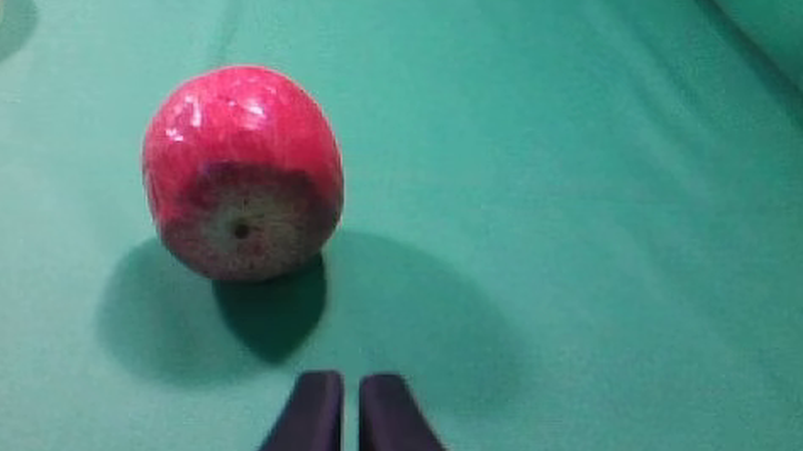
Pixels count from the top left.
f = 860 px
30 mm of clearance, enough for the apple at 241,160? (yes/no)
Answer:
No
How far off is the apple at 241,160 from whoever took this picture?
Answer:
About 297 mm
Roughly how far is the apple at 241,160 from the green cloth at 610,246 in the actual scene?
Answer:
About 170 mm
